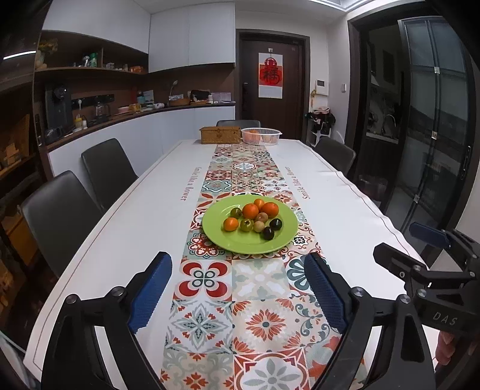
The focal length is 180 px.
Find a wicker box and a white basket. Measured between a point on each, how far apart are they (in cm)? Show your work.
Wicker box: pixel (220, 135), depth ~ 110.2 cm
White basket: pixel (261, 136), depth ~ 105.2 cm
Gap in the image plane ~ 25.0 cm
Depth gap = 110.2 - 105.2 = 5.0 cm
Distance = sqrt(gap in the image plane**2 + depth gap**2) = sqrt(25.0**2 + 5.0**2) = 25.5 cm
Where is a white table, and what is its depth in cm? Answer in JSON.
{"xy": [126, 227], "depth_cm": 41.8}
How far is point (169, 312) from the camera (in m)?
0.242
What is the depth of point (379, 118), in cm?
197.2
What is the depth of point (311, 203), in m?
0.515
